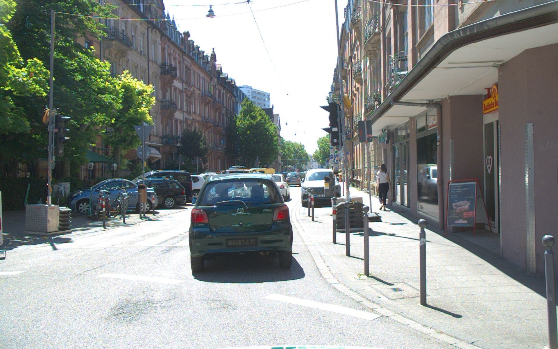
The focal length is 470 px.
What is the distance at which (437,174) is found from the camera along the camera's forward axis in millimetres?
10751

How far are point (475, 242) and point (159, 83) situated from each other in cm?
4775

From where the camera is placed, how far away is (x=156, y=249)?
10.1 metres

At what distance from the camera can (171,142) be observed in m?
53.4

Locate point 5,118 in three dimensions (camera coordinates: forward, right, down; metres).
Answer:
(13.47, -7.97, -1.46)

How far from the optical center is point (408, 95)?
34.3ft

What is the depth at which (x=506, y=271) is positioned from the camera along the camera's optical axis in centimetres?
661

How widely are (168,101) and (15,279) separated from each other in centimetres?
5191

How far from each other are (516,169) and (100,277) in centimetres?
641

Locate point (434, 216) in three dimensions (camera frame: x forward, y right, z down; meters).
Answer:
(10.35, 3.32, 0.94)

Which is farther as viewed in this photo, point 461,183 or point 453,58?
point 461,183

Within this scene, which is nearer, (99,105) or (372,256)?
(372,256)

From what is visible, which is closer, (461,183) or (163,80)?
(461,183)

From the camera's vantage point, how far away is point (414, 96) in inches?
415

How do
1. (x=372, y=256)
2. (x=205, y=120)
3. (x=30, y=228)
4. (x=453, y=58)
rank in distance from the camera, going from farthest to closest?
1. (x=205, y=120)
2. (x=30, y=228)
3. (x=372, y=256)
4. (x=453, y=58)

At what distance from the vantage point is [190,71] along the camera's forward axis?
67197mm

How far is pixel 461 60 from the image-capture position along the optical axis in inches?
280

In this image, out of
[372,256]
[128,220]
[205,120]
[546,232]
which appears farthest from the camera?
[205,120]

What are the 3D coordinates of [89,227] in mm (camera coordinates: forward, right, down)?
(15256, -6294, 1728)

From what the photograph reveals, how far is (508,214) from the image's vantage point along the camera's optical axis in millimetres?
6837

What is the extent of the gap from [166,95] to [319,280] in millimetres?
52382

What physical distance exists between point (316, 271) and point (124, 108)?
27061 millimetres

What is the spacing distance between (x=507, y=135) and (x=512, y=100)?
0.49 meters
